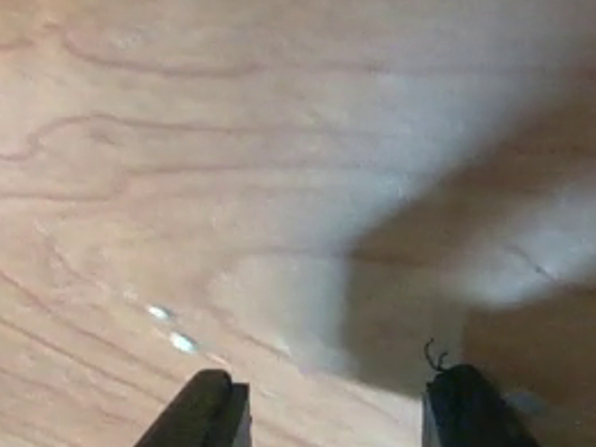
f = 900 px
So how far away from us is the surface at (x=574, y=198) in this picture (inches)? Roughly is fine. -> around 3 in
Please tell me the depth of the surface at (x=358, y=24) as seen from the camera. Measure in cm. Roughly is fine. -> around 9 cm
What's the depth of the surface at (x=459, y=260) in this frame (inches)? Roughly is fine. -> around 4 in
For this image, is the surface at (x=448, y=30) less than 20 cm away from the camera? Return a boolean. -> true
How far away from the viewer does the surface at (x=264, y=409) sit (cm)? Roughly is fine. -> around 12 cm
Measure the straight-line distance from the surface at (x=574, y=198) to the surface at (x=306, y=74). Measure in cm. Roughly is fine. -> around 3 cm
